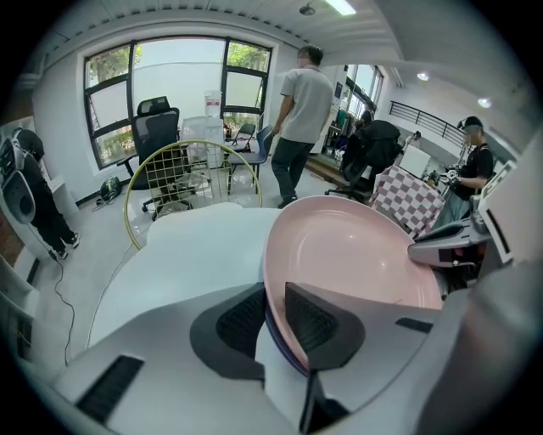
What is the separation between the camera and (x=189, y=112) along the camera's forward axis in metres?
1.66

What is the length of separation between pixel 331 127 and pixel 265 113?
5.978ft

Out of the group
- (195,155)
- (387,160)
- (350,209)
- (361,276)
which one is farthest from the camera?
(195,155)

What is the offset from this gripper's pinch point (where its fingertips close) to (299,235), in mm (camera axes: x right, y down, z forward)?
(23, -33, 46)

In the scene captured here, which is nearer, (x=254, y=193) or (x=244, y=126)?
(x=254, y=193)

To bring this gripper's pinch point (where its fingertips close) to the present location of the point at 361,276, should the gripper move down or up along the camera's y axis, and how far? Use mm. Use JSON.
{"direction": "down", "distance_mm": 22}

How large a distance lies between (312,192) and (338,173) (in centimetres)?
104.1

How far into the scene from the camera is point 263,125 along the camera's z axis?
8.213 ft

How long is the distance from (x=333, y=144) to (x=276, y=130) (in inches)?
123.67

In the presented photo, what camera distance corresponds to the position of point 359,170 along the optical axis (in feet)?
4.26

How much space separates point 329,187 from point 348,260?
2221 millimetres

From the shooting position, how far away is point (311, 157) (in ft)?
9.23

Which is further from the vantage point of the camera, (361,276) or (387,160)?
(387,160)

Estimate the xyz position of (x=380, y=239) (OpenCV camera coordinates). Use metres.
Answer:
(0.163, 0.030, 0.162)

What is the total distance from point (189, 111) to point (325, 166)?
2898 mm

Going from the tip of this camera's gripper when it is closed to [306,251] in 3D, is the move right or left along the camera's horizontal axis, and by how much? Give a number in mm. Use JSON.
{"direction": "right", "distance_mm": 32}

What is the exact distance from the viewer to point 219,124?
1661mm

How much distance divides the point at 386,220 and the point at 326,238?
10.6 cm

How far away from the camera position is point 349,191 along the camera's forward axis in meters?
1.68

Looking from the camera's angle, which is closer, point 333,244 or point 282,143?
point 333,244

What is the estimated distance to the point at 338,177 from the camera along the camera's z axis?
88.93 inches

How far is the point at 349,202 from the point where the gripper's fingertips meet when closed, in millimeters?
146

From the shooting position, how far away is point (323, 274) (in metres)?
0.14

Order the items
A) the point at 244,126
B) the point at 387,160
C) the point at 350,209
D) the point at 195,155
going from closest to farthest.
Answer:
1. the point at 350,209
2. the point at 387,160
3. the point at 195,155
4. the point at 244,126

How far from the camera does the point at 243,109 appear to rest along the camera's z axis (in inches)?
84.73

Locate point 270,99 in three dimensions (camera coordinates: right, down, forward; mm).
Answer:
(-76, -2412, 2025)

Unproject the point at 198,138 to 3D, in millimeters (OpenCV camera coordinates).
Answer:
(-1009, -1088, 1415)
